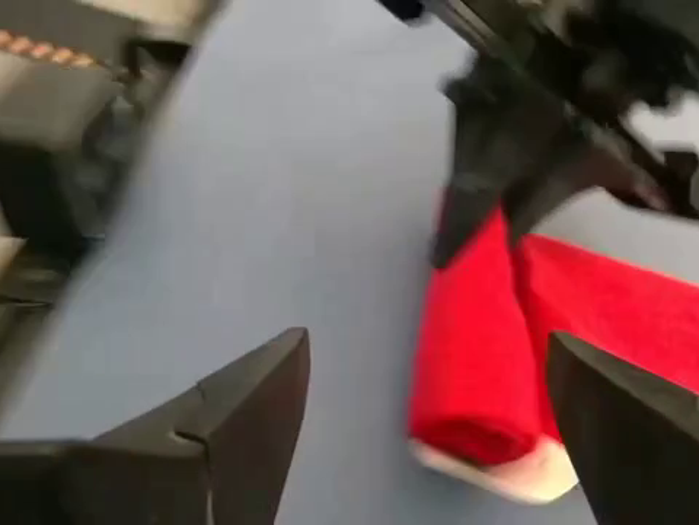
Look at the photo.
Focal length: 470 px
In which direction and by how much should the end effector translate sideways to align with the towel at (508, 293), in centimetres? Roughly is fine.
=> 4 cm right
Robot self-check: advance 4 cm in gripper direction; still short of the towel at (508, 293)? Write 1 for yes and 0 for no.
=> 1
